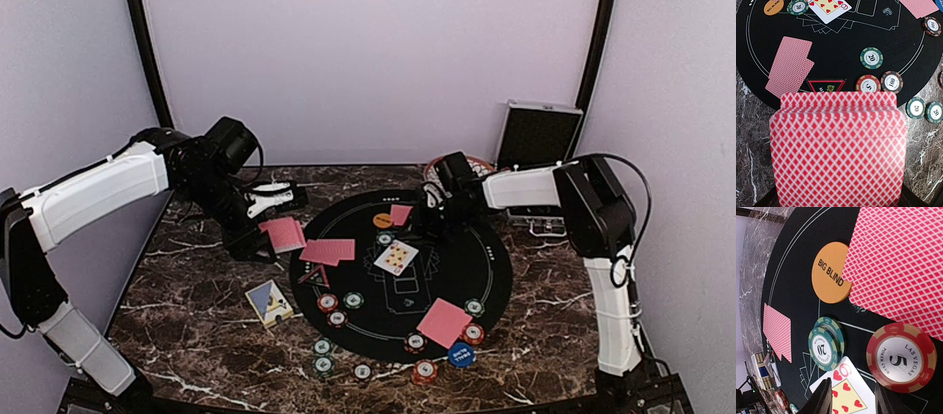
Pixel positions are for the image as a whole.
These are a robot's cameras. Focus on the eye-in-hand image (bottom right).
* **fingertip advance needed to reach the green chip near x=826, y=343 (m):** 0.032
* **fingertip advance needed to reach the face-up card near x=845, y=390 (m):** 0.014
* **fingertip advance needed to reach the orange button disc near x=832, y=271 (m):** 0.050
* **the red chip near x=900, y=358 from gripper fingertips (m):** 0.042
* **required lateral move for the orange button disc near x=832, y=271:** left
* **the green chip near x=826, y=343 left or right of hand:** left
* **lateral gap from the gripper to the face-up card near x=845, y=390 (m):** left by 0.008
